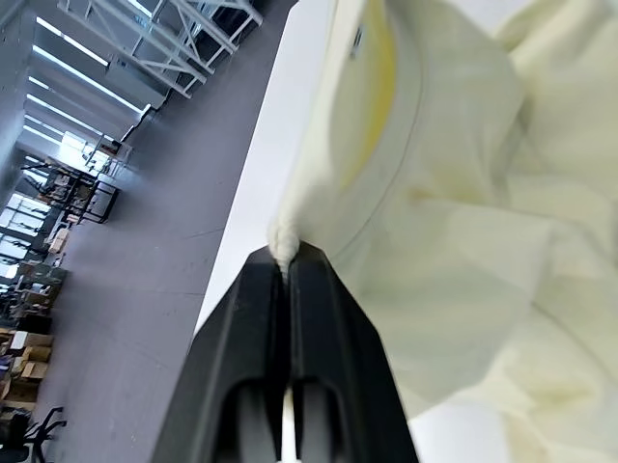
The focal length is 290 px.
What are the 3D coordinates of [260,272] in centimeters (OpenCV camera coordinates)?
(-1.2, 0.6, 7.0)

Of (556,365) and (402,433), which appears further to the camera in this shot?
(556,365)

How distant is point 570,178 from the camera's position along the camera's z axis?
7.15 inches

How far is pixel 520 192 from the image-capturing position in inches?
7.36

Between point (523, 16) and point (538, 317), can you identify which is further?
point (523, 16)

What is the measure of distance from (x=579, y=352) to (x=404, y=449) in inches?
6.45

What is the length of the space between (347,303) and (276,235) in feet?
0.091

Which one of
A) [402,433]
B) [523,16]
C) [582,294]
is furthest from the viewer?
[523,16]

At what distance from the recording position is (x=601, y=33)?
0.200 m

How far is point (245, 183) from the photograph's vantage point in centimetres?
56.9

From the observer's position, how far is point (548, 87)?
20.8 centimetres

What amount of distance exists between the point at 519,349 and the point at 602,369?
3.5 centimetres

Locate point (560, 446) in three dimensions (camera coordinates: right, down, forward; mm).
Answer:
(123, 99, 142)

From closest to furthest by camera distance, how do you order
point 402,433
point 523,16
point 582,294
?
1. point 402,433
2. point 582,294
3. point 523,16

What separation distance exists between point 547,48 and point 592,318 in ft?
0.667

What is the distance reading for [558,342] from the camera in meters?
0.154

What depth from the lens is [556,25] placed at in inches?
8.73

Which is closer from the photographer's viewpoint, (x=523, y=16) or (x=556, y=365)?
(x=556, y=365)

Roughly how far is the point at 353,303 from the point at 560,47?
280 mm

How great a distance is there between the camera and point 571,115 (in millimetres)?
196

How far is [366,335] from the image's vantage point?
0.204 ft

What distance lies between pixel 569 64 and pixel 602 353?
0.200 meters

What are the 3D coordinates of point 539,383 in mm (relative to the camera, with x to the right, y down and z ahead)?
(123, 74, 157)
